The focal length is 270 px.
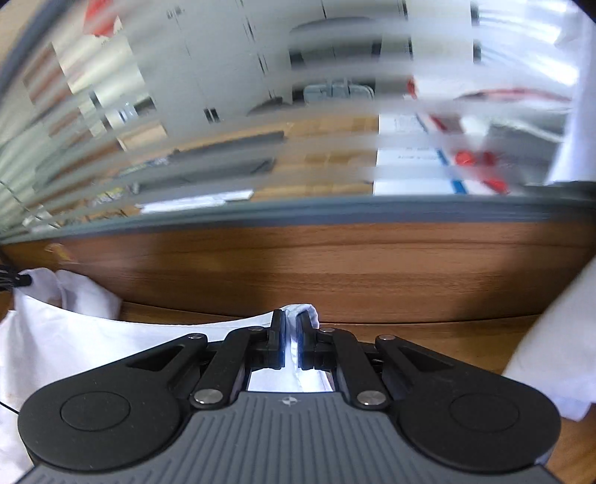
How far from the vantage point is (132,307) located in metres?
0.366

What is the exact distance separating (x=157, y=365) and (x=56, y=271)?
1.471 ft

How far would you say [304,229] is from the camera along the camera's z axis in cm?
18.5

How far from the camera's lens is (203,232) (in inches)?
8.28

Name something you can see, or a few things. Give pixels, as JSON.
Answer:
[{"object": "white shirt", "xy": [75, 335]}]

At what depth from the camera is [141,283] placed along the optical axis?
302 mm

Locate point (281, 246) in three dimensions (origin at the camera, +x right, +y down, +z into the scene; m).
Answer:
(-0.007, -0.006, 0.201)

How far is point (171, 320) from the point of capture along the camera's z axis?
337mm

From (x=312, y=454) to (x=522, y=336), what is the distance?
0.279 metres

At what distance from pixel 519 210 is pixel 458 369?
0.464ft

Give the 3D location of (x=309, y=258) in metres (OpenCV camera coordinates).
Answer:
(0.013, 0.002, 0.204)

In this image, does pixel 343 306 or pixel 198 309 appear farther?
pixel 198 309

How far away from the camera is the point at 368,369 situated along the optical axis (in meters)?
0.069

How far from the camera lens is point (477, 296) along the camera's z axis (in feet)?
0.657

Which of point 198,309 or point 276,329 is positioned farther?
point 198,309

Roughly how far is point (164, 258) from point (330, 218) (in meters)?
0.168

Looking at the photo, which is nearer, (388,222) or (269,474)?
(269,474)

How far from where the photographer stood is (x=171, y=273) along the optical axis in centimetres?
26.8
